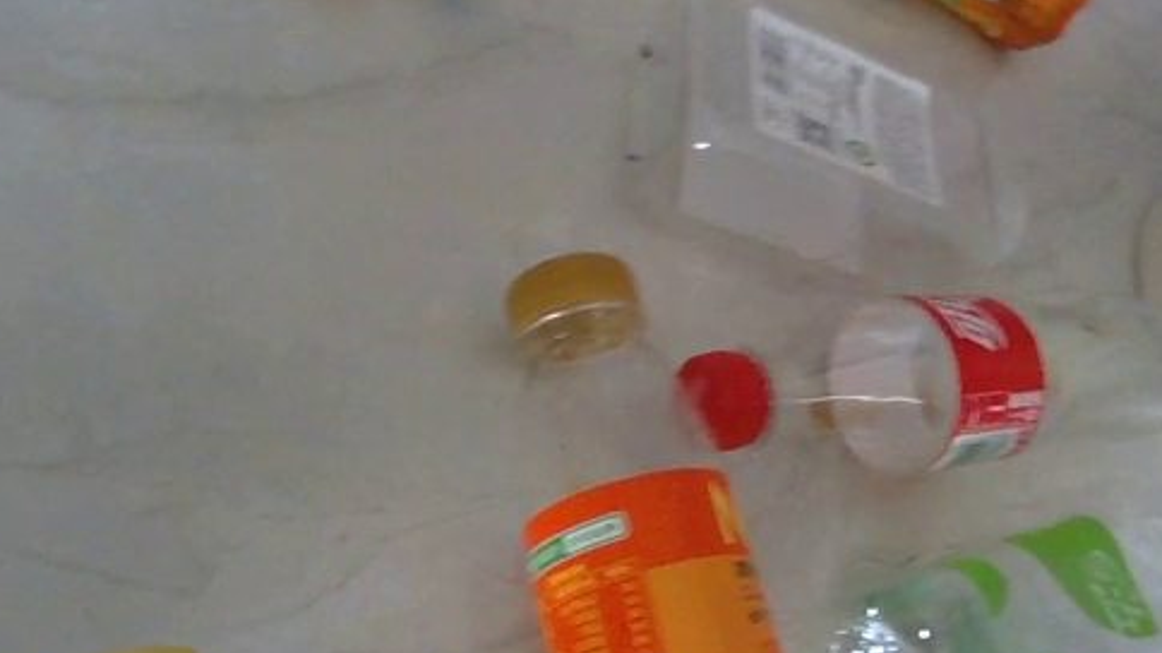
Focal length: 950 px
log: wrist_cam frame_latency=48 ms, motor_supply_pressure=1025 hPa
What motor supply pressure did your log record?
1025 hPa.
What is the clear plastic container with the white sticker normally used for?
A container like that is normally used for packing and storing things such as food.
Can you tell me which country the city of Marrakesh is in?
Marrakesh is in Morocco.
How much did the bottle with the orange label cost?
I can't tell that from a photo.
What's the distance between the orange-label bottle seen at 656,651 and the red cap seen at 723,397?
~82 mm
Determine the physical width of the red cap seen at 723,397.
~25 mm
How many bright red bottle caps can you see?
Just one.
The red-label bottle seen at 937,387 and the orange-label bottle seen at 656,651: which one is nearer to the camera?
the orange-label bottle
